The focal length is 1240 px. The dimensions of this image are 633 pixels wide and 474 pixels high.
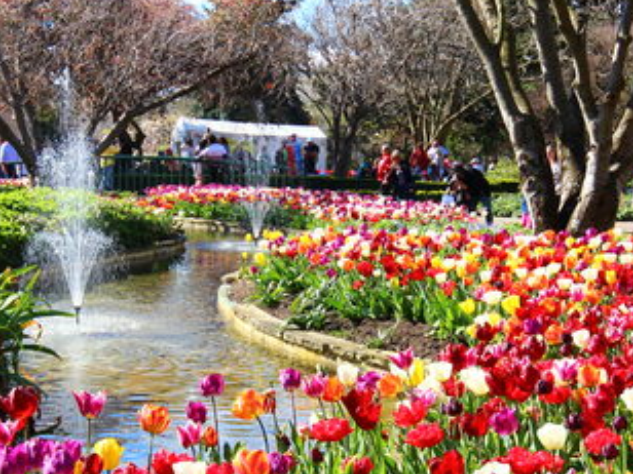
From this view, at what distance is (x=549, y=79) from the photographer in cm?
1406

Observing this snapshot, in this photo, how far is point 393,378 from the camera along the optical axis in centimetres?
368

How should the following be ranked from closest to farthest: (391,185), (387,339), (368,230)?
(387,339), (368,230), (391,185)

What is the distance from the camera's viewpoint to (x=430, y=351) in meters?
8.35

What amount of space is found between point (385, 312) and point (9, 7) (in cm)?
2649

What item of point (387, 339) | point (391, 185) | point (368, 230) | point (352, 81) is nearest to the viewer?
point (387, 339)

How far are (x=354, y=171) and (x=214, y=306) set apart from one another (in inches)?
1456

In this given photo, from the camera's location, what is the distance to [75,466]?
298 centimetres

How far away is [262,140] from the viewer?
51499 millimetres

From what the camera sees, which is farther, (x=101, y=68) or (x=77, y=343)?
(x=101, y=68)

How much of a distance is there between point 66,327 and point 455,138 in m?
40.9

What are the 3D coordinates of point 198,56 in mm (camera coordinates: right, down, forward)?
(-3380, -5159, 35376)

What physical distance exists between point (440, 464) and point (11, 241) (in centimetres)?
1074

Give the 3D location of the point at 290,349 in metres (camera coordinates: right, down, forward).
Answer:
(-0.20, 0.88, 9.59)

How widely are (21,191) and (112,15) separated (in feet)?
51.7

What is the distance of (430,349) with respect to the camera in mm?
8404

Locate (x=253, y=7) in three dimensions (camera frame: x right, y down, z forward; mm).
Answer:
(-2192, -8015, 43259)

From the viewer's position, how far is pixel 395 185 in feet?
89.4

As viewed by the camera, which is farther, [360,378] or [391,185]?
[391,185]

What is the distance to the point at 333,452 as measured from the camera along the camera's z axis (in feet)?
13.1

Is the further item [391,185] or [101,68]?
[101,68]

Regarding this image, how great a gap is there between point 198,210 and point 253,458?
22498 mm

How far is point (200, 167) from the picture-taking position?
34667mm
